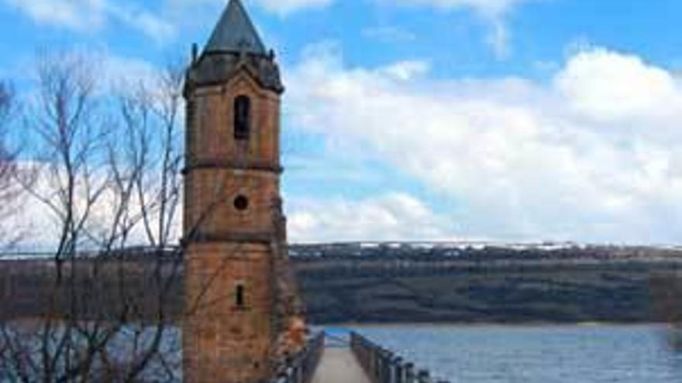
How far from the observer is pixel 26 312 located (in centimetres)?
1462

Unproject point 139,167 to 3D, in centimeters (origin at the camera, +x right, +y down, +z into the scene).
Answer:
(-207, -25, 1339)

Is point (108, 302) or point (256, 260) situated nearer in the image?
point (108, 302)

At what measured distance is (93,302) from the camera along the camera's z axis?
43.9ft

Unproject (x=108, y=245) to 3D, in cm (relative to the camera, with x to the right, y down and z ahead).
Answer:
(-233, 54, 1311)

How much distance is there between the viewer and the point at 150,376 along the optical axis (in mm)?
15023

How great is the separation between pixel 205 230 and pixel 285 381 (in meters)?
16.0

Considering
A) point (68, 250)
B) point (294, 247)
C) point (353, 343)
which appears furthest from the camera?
point (294, 247)

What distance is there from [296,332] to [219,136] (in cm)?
522

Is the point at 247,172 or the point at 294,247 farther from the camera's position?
the point at 294,247

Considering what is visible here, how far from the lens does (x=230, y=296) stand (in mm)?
31750

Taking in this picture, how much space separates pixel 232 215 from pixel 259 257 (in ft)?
4.21

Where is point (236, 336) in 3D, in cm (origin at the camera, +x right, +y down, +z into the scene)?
(-258, 360, 3234)

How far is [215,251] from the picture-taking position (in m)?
32.0

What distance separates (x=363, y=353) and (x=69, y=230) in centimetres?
2762

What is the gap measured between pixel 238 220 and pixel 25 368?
19.6 meters

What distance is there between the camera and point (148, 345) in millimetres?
14617

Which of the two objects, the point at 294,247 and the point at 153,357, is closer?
the point at 153,357

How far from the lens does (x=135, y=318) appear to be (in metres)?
13.5

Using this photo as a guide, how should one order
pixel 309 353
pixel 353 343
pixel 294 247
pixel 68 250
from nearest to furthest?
pixel 68 250 < pixel 309 353 < pixel 353 343 < pixel 294 247

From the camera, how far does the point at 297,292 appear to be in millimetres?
34688

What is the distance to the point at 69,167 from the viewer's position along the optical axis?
1312 centimetres

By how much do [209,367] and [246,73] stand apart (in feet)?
24.0
